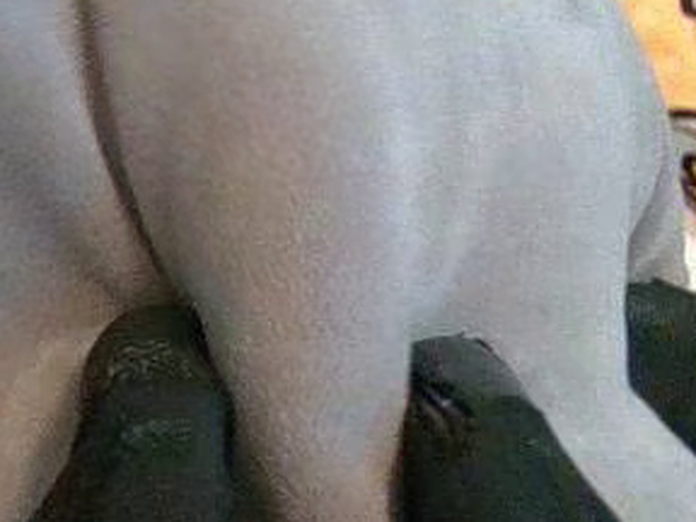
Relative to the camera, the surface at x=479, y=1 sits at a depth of 11.4 centimeters.
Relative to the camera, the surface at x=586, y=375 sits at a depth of 11.6 centimeters.
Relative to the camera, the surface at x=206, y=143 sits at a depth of 9.0 centimeters.
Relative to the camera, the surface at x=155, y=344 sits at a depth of 8.7 centimeters.
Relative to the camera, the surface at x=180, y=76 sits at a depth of 9.3 centimeters.
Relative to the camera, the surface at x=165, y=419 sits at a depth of 7.6 centimeters.
